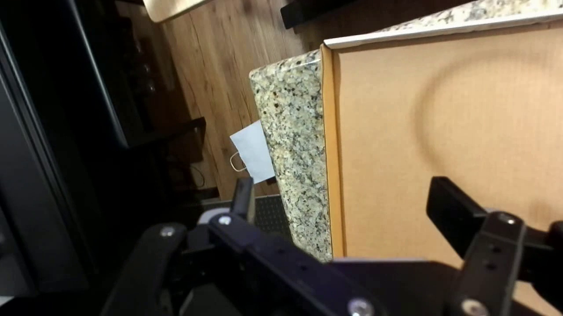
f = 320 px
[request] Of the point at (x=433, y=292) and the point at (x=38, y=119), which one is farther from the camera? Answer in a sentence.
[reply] The farther one is the point at (x=38, y=119).
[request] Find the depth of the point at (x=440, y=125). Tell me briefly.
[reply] Somewhere near 0.405 m.
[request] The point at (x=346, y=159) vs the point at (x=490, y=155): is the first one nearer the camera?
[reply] Nope
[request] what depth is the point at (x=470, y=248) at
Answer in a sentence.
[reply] The point at (x=470, y=248) sits about 0.093 m away.
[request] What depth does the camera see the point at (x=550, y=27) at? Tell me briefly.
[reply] Looks like 0.343 m.
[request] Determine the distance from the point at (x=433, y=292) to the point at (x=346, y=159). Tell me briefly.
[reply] Around 0.381 m.
